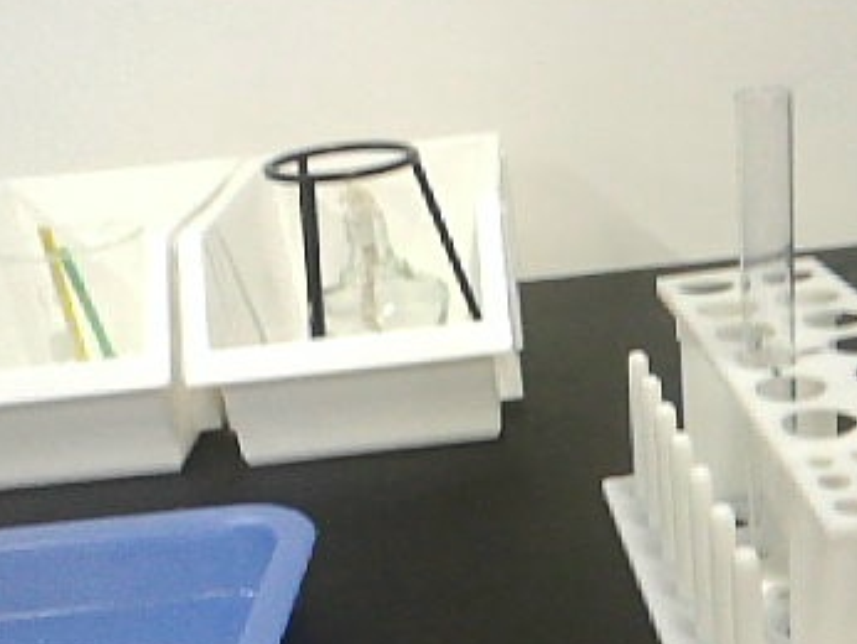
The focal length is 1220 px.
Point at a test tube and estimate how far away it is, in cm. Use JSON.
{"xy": [761, 105], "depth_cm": 37.5}
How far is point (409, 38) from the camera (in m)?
0.794
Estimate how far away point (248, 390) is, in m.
0.592
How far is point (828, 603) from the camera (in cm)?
36.3
